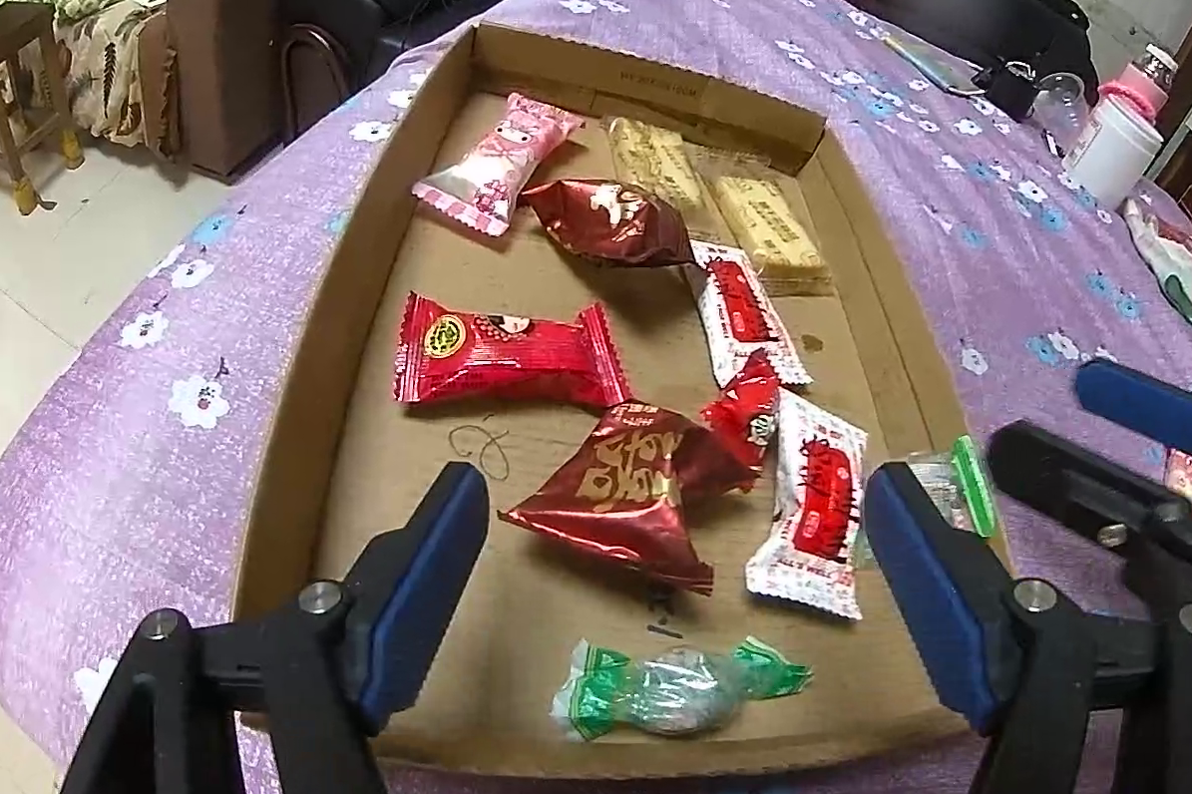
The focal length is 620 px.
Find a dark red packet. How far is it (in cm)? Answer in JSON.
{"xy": [612, 222], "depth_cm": 21.3}
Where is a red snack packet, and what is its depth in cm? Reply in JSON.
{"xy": [452, 352], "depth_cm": 17.1}
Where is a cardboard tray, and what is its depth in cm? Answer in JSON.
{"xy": [346, 465], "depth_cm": 15.0}
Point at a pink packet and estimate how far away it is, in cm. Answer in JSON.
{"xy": [474, 191], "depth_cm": 22.4}
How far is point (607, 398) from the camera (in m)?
0.19
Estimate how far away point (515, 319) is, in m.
0.18
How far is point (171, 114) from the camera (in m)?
1.00
